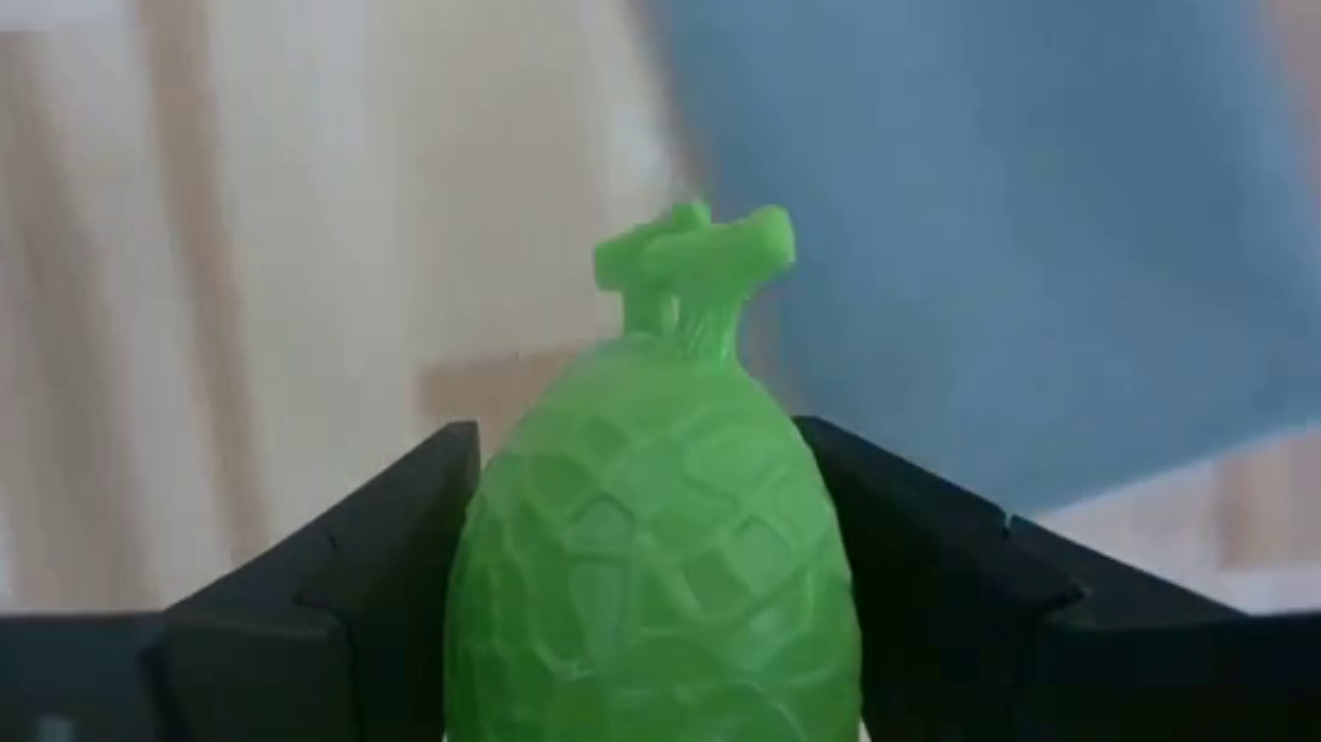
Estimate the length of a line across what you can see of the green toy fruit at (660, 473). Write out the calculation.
Actual size ≈ 3.4 cm
Edges: (486, 473), (815, 473)
Size in the image = 815 − 486 = 329 px
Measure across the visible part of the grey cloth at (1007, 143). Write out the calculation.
Actual size ≈ 8.5 cm
Edges: (787, 204), (1273, 71)
Size in the image = √((1273 − 787)² + (204 − 71)²) = 504 px
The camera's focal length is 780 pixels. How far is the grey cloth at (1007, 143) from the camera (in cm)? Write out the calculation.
Depth = focal length × actual size ÷ size in the image = 780 × 8.5 ÷ 504 = 13.2 cm
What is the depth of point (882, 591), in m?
0.081
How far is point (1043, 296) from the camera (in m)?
0.138
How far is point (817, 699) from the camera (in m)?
0.069
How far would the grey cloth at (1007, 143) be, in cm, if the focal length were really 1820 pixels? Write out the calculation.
Depth = focal length × actual size ÷ size in the image = 1820 × 8.5 ÷ 504 = 30.7 cm
